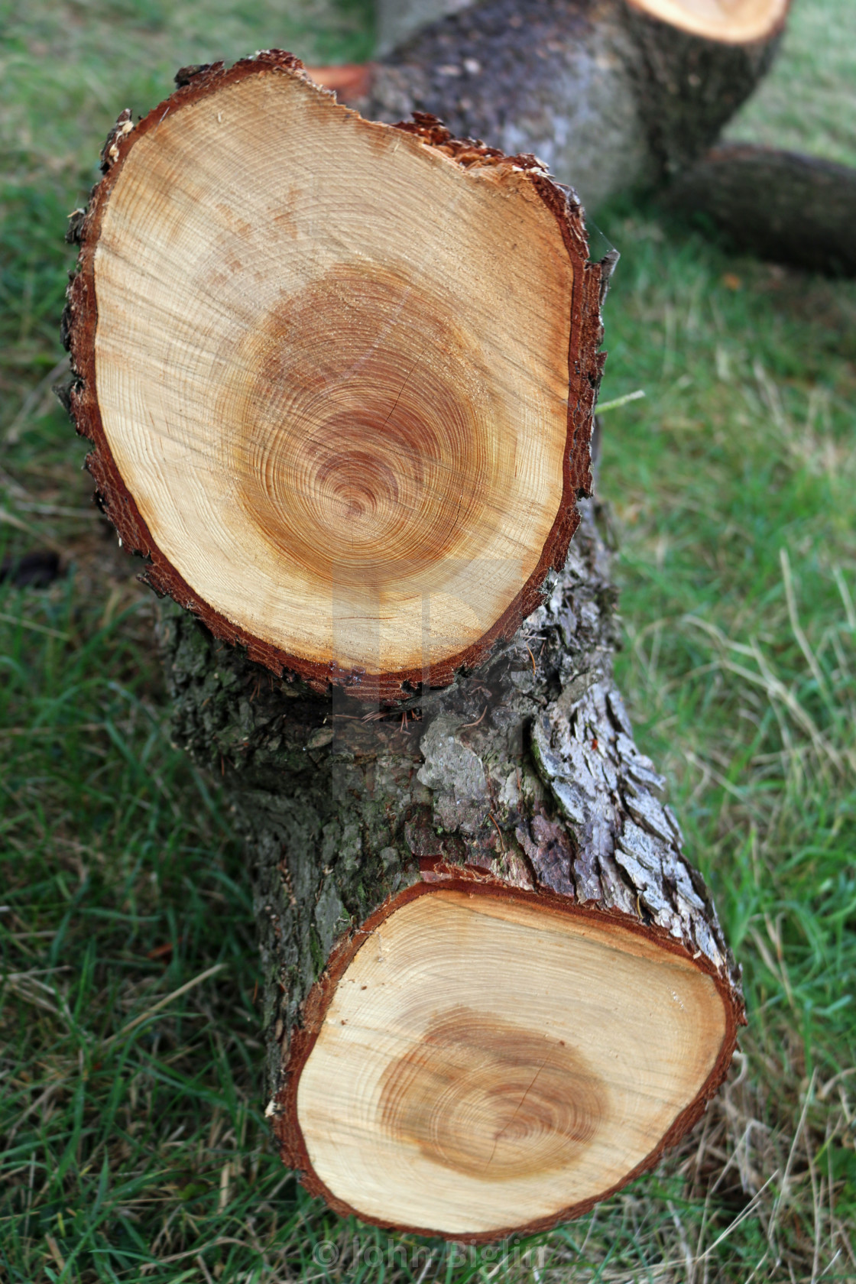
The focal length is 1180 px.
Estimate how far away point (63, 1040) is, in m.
0.756
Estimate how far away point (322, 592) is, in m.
0.618
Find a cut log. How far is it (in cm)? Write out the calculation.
Position in the image: (479, 790)
Opposite edges: (254, 62), (551, 1221)
Span in pixels = sqrt((551 - 254)^2 + (1221 - 62)^2) = 1196 px
True span ≈ 62.0 cm
Distance = focal length * true span / span in pixels = 1180 * 62.0 / 1196 = 61.2 cm
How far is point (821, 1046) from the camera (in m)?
0.830
